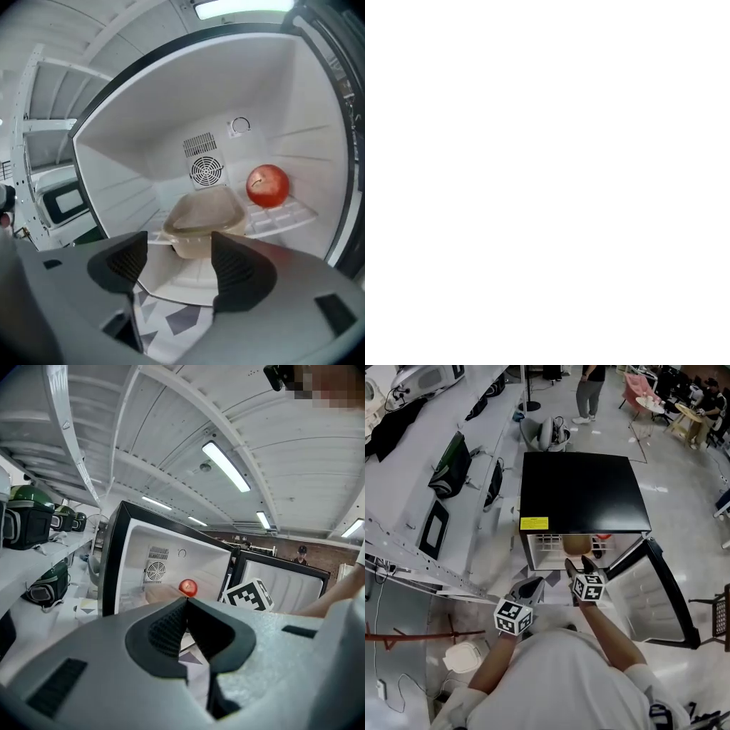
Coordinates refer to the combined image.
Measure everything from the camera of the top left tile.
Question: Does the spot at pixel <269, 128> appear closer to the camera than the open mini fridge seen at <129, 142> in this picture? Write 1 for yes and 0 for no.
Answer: 1

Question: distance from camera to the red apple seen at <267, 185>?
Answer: 153 mm

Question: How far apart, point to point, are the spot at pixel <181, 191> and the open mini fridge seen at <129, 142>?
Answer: 205 mm

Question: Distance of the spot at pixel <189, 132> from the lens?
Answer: 279 mm

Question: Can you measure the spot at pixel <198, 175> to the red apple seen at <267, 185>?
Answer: 173 mm

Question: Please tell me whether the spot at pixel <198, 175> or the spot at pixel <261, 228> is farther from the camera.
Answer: the spot at pixel <198, 175>

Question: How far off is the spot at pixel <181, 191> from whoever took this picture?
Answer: 328 mm

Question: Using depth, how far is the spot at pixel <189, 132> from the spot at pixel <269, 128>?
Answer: 196 mm

